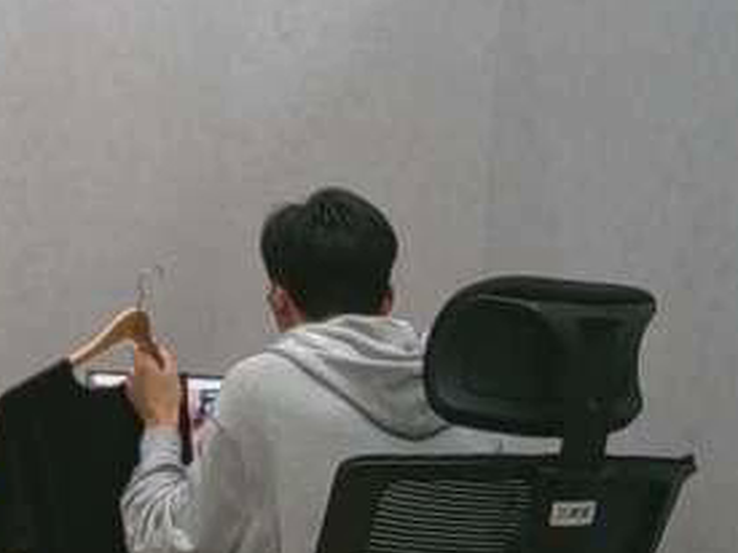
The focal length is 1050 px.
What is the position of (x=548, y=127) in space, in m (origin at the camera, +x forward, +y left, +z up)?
(2.314, -0.354, 0.293)

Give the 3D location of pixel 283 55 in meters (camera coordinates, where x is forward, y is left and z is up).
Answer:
(2.406, 0.193, 0.480)

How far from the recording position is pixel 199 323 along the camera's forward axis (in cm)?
231.3

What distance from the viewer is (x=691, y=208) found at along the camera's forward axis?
1.85 metres

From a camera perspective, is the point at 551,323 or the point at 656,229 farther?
the point at 656,229

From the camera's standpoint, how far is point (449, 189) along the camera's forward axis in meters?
2.51

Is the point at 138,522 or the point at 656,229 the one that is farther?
the point at 656,229

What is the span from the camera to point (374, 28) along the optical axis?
2.48 meters

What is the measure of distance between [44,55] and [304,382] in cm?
124.8

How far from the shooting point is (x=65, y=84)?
2251mm

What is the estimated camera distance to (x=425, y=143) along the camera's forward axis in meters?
2.50

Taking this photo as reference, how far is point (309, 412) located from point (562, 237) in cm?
103.1

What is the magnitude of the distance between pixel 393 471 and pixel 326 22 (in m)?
1.57

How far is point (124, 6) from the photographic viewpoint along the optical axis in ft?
7.55

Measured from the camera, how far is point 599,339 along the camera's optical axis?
109.0cm

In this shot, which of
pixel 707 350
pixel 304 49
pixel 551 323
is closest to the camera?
pixel 551 323

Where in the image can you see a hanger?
(111, 339)

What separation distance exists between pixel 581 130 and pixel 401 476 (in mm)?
1269
